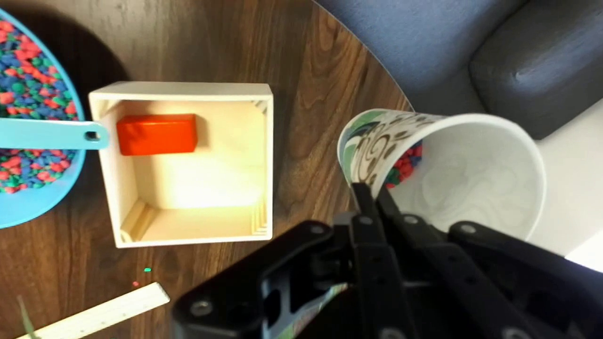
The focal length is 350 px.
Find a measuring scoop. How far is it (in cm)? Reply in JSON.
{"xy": [34, 134], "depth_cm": 24.2}
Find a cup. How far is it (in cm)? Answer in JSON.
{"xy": [476, 181], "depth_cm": 20.3}
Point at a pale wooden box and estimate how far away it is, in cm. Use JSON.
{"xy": [189, 198], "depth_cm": 35.5}
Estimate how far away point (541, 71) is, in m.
0.907
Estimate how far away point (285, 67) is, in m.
0.327
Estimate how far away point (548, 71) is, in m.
0.907
